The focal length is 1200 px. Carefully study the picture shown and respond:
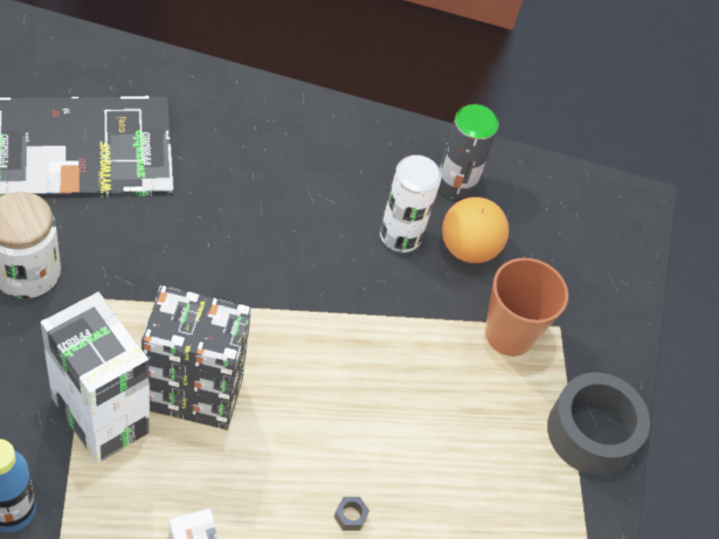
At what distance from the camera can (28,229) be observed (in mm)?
1305

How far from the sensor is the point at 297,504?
1.30m

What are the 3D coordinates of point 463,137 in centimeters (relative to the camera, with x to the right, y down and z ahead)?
(12.6, -16.0, 145.5)

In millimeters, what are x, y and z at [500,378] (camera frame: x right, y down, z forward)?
(166, 128, 1418)

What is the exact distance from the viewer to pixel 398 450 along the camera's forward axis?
1347 mm

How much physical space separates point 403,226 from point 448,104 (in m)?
1.13

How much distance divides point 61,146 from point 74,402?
1.322 ft

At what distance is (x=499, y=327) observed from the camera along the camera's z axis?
4.562 feet

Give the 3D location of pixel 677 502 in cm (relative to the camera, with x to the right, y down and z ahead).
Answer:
(54.8, 40.1, 208.9)

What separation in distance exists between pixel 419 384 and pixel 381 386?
44 millimetres

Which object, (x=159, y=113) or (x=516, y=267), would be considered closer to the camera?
(x=516, y=267)

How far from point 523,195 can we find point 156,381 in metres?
0.57

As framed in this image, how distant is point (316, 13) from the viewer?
2.62 meters

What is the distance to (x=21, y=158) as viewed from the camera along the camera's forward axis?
1484mm

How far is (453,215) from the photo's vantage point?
1.46 meters

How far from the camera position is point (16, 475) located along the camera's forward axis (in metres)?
1.16

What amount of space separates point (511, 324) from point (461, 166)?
0.23 m

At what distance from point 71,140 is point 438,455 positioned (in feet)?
1.98

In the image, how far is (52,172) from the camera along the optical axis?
1.48 meters
